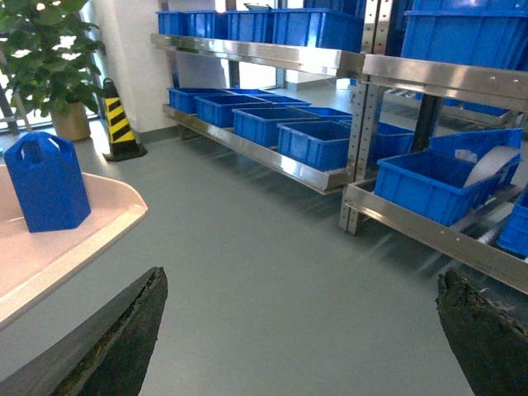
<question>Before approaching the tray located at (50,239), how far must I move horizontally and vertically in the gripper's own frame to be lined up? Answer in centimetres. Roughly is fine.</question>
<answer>21 centimetres left, then 10 centimetres down</answer>
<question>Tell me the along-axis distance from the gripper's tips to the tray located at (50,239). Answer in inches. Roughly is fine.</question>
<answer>about 6 inches</answer>
